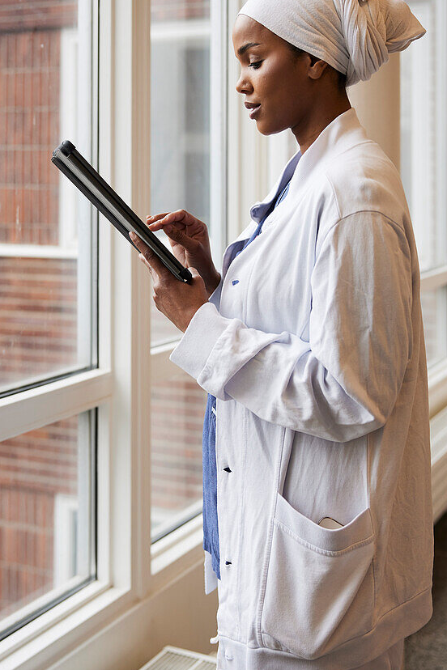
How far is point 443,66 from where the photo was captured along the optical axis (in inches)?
202

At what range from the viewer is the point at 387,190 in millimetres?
1258

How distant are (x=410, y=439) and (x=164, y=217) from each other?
0.54 metres

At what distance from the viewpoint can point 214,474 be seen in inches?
58.2

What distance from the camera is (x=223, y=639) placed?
1391 millimetres

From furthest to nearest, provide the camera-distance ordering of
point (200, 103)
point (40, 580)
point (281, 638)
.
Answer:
point (200, 103) → point (40, 580) → point (281, 638)

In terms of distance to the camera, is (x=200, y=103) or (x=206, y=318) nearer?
(x=206, y=318)

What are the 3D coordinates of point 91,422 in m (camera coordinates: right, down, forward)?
(-0.33, 0.22, 2.21)

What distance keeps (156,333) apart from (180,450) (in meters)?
0.40

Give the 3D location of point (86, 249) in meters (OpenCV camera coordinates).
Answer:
(-0.34, -0.21, 2.18)

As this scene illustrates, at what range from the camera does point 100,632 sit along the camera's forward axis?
2.06 meters

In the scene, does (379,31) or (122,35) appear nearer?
(379,31)

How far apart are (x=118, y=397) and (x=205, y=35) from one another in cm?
130

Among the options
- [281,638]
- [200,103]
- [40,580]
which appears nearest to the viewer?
[281,638]

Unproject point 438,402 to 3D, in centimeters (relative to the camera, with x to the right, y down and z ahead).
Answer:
(115, 36, 475)

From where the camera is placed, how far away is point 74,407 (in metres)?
2.08

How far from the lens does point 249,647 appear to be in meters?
1.33

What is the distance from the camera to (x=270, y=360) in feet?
4.13

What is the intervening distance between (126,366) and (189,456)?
69 centimetres

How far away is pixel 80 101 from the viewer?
2.13m

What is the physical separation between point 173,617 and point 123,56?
4.87 feet

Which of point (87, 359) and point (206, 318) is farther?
point (87, 359)

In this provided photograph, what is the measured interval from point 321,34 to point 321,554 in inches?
30.0
